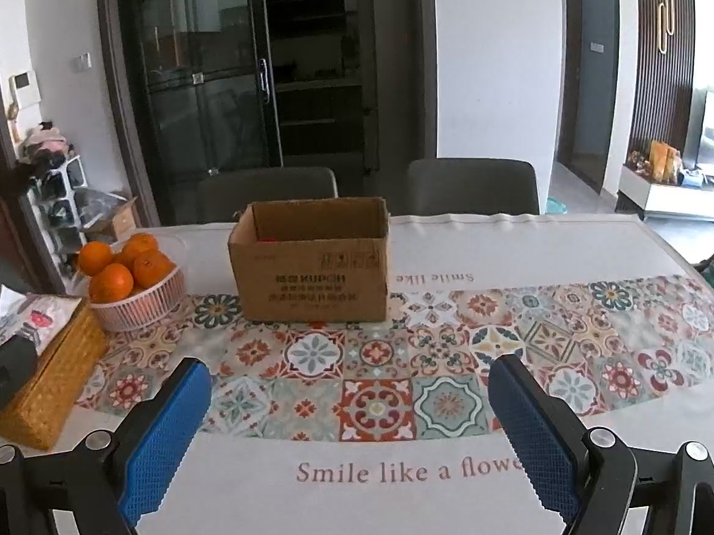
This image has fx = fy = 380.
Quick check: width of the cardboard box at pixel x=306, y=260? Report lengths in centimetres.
approximately 22.8 cm
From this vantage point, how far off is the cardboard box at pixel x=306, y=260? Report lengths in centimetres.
approximately 53.6 cm
